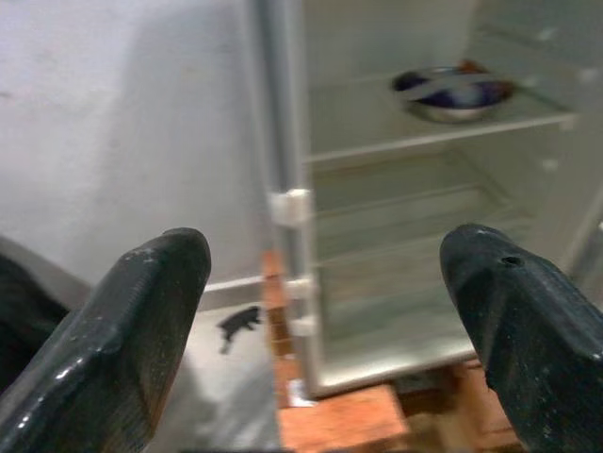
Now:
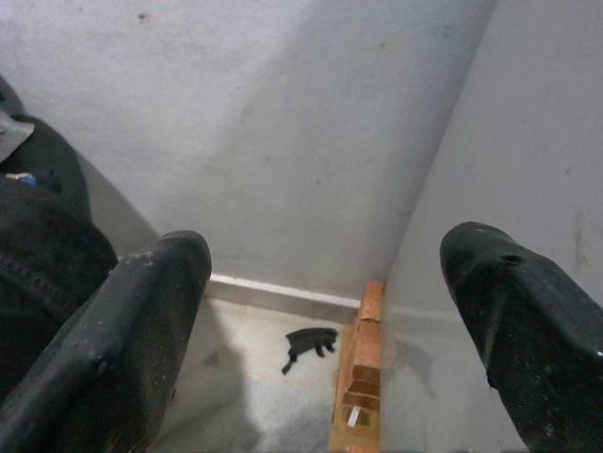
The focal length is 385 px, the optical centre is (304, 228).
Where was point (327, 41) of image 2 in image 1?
[149, 76]
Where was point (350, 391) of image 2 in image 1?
[274, 338]
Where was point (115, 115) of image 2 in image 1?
[5, 180]
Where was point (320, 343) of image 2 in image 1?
[247, 320]
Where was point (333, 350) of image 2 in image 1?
[258, 322]
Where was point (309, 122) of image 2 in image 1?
[161, 137]
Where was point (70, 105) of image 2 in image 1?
out of view
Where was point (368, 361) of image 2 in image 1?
[275, 304]
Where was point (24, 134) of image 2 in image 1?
out of view
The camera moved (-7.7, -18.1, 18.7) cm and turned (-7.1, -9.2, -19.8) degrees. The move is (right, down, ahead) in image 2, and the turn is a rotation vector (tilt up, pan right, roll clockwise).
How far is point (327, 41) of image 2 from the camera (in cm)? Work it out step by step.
Same point in image 1: (149, 76)
Lens distortion: small
Without the rotation = (149, 76) rotated by (7.1, 9.2, 19.8) degrees = (277, -9)
Parallax in x = 277 − 327 = -50 px
Pixels from centre = 277 − 304 = -27 px
Depth = (focal length × move right − pixels from centre × move ahead) / parallax = (385 × (-7.7) − (-27) × 18.7) / (-50) = (-2964.5 − (-504.9)) / (-50) = -2459.6 / (-50) = 49.2 cm
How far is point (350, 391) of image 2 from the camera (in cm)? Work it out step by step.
Same point in image 1: (274, 338)
Lens distortion: small
Without the rotation = (274, 338) rotated by (7.1, 9.2, 19.8) degrees = (308, 283)
Parallax in y = 283 − 391 = -108 px
Pixels from centre = 283 − 228 = 55 px
Depth = (focal length × move down − pixels from centre × move ahead) / parallax = (385 × (-18.1) − 55 × 18.7) / (-108) = (-6968.5 − 1028.5) / (-108) = -7997 / (-108) = 74.0 cm
